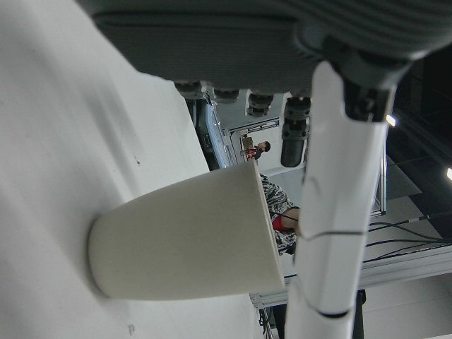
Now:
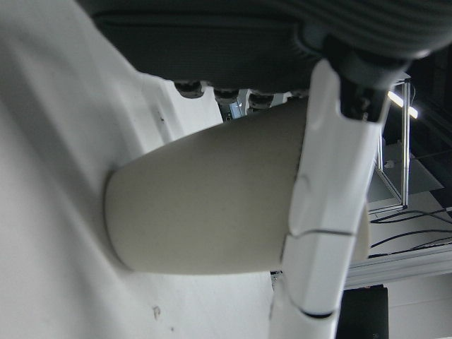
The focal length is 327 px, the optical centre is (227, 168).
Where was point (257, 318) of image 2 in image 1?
[231, 328]
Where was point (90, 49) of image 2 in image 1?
[77, 121]
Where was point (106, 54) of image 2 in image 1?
[90, 119]
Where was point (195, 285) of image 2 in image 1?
[166, 303]
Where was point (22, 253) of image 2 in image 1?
[30, 295]
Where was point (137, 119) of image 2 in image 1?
[116, 168]
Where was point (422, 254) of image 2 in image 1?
[387, 263]
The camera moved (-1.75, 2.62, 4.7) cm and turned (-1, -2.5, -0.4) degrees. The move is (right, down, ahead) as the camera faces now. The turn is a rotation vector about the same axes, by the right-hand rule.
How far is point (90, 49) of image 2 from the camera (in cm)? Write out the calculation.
In image 1: (77, 121)
Lens distortion: small
With the camera's turn undone = (77, 121) rotated by (1, 2.5, 0.4) degrees = (94, 115)
Disparity in y = 115 - 49 = 66 px
Pixels from centre = 115 - 168 = -53 px
Depth = (focal length * move down - pixels from centre * move ahead) / disparity = (327 * 2.62 - (-53) * 4.7) / 66 = (856.74 - (-249.1)) / 66 = 1105.84 / 66 = 16.8 cm
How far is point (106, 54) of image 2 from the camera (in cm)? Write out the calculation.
In image 1: (90, 119)
Lens distortion: small
With the camera's turn undone = (90, 119) rotated by (1, 2.5, 0.4) degrees = (106, 113)
Disparity in y = 113 - 54 = 59 px
Pixels from centre = 113 - 168 = -55 px
Depth = (focal length * move down - pixels from centre * move ahead) / disparity = (327 * 2.62 - (-55) * 4.7) / 59 = (856.74 - (-258.5)) / 59 = 1115.24 / 59 = 18.9 cm
